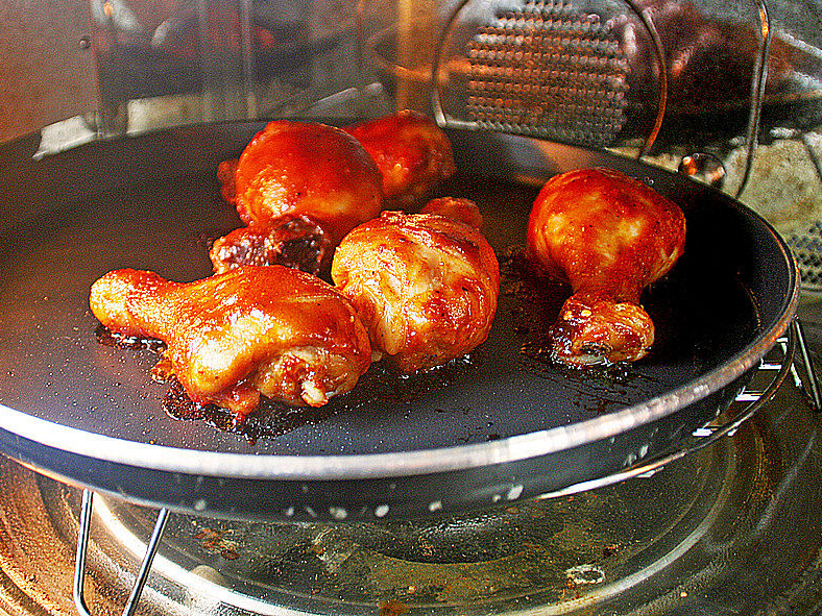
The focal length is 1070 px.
Estimate the glazed chicken drumstick near [241, 333]'s real width, not how big it looks in the image. Use cm. No need to be exact. Just the number.
5

Give me the range from the camera to the glazed chicken drumstick near [241, 333]. Use cm. No need to be exact. Just the number.
33

